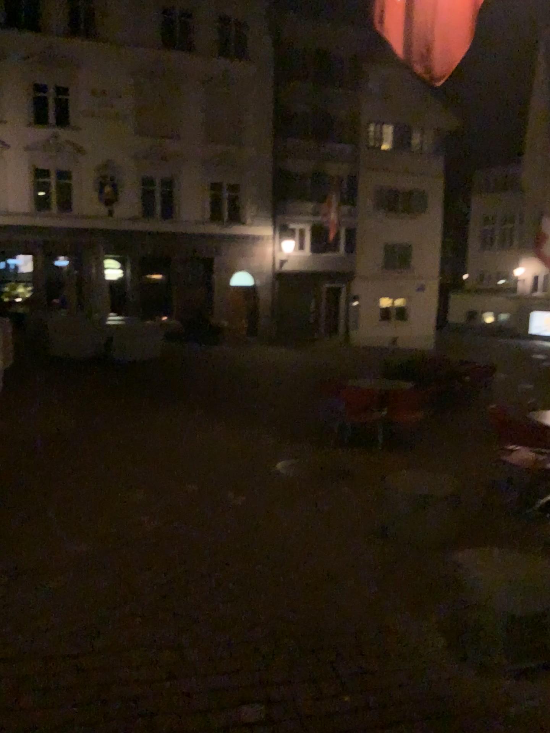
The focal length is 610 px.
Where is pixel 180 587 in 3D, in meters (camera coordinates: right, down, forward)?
(-0.50, 1.22, 3.28)

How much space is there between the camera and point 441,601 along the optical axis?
10.7ft

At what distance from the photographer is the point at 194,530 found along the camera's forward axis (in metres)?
4.11

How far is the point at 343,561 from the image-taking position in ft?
12.4

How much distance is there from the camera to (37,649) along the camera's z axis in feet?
8.63

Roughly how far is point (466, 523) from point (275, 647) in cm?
206

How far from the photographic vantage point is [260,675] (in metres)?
2.57

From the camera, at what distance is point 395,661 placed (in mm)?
2729

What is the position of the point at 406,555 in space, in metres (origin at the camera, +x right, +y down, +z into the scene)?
(0.84, 1.24, 3.86)

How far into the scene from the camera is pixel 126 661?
2.60 m

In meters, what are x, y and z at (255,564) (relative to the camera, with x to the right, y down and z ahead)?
(-0.11, 1.22, 3.64)

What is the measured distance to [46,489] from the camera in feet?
15.2

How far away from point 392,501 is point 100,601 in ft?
8.57

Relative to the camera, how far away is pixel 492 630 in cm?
270
